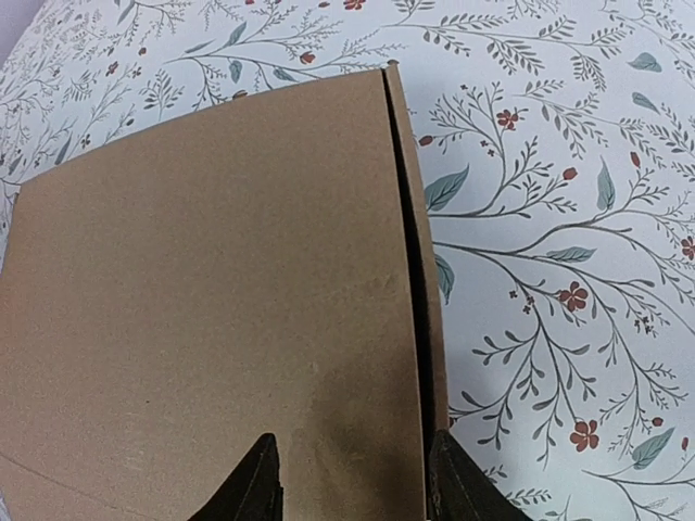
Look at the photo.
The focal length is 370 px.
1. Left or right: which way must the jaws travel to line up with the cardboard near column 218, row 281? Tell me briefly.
Left, no doubt.
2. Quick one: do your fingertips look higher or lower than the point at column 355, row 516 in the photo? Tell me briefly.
The fingertips are higher in the photo.
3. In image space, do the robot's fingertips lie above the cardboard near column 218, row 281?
No.
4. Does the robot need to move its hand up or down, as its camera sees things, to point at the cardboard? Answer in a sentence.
Camera frame says up.
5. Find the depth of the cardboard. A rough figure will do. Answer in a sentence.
I'd estimate 14 cm.
